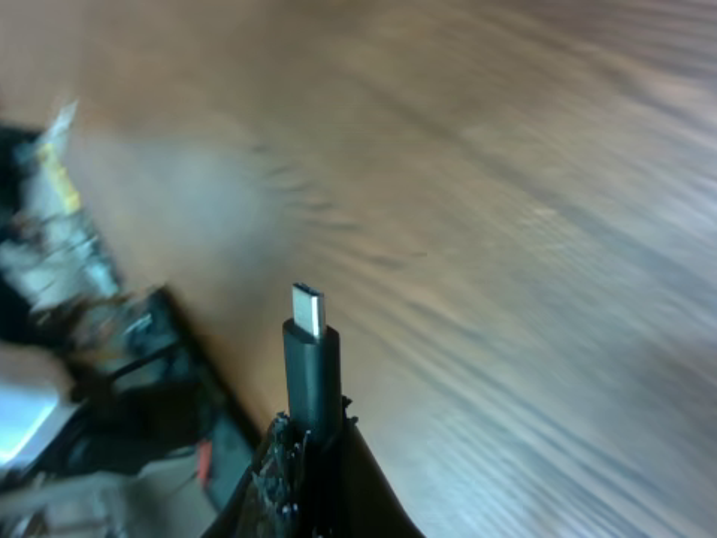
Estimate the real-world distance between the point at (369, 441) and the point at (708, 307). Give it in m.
0.220 m.
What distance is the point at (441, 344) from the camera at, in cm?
31.4 cm.
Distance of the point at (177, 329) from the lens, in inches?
18.6 in.
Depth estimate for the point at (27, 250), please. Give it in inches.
101.4 in.
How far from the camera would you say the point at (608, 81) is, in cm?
25.6 cm.
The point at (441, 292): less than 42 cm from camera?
Yes.
